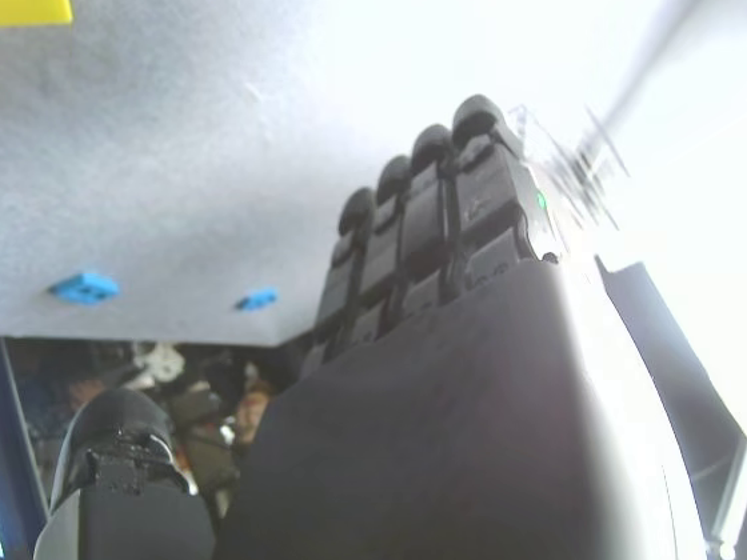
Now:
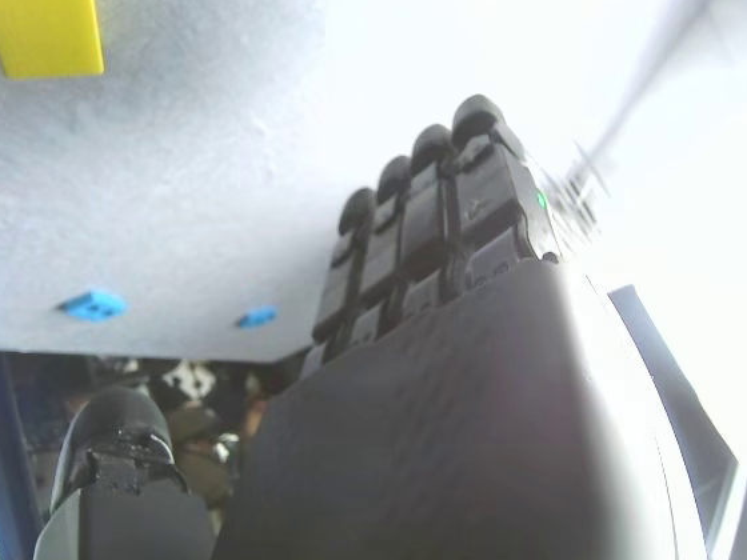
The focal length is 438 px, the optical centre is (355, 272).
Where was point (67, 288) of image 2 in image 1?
[56, 270]
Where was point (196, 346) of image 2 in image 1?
[196, 329]
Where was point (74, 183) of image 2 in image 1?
[52, 154]
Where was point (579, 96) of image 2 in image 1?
[592, 61]
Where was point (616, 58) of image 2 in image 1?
[632, 19]
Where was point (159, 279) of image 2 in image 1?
[153, 259]
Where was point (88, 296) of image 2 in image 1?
[79, 278]
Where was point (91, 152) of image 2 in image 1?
[68, 119]
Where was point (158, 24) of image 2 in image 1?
out of view
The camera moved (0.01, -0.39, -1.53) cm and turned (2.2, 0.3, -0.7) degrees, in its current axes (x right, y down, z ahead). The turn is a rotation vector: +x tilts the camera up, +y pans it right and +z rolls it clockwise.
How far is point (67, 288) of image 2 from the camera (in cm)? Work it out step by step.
Same point in image 1: (56, 270)
Lens distortion: small
Corrected for the turn = (56, 270) rotated by (-2.2, -0.3, 0.7) degrees = (52, 283)
Parallax in x = 52 - 67 = -15 px
Pixels from centre = 52 - 355 = -303 px
Depth = (focal length * move right - pixels from centre * move ahead) / parallax = (438 * 0.01 - (-303) * (-1.53)) / (-15) = (4.38 - 463.59) / (-15) = -459.21 / (-15) = 30.6 cm
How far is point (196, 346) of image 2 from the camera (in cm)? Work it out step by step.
Same point in image 1: (196, 329)
Lens distortion: small
Corrected for the turn = (196, 329) rotated by (-2.2, -0.3, 0.7) degrees = (192, 344)
Parallax in x = 192 - 196 = -4 px, too small to triangulate
Depth ~ 59.0 cm
